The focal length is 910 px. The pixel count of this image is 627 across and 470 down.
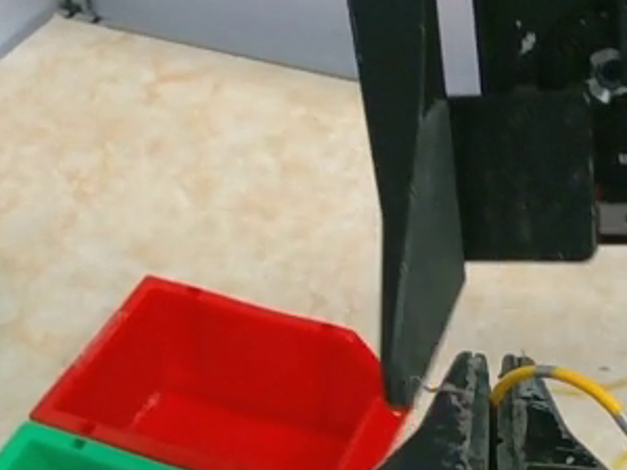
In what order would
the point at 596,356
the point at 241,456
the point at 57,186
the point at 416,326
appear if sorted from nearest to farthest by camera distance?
1. the point at 416,326
2. the point at 241,456
3. the point at 596,356
4. the point at 57,186

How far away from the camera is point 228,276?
704 millimetres

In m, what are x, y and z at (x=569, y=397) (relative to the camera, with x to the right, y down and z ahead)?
(0.177, 0.113, 0.603)

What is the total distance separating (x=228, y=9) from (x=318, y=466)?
0.571 m

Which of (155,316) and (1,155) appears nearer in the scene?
(155,316)

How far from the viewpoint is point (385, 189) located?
0.216 metres

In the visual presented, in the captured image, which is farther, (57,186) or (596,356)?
(57,186)

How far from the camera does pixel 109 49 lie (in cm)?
94.6

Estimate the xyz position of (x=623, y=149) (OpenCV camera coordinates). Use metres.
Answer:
(0.087, -0.024, 0.243)

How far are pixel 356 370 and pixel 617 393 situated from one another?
0.189 meters

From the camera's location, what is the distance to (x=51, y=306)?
690 millimetres

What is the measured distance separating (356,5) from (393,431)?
1.222 ft

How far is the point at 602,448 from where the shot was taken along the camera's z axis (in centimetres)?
57.0

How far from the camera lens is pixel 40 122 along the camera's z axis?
2.816 feet

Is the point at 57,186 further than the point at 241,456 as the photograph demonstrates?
Yes

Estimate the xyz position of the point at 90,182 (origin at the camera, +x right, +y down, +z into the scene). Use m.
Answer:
(-0.177, -0.042, 0.792)

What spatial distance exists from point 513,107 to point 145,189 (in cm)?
57.8

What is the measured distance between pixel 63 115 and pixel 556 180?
27.25 inches

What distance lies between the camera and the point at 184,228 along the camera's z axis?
0.747 meters

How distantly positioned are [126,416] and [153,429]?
0.061ft

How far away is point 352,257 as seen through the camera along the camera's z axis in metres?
0.715

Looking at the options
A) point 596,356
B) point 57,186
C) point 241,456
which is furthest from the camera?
point 57,186

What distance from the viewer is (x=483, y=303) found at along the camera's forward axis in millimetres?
671
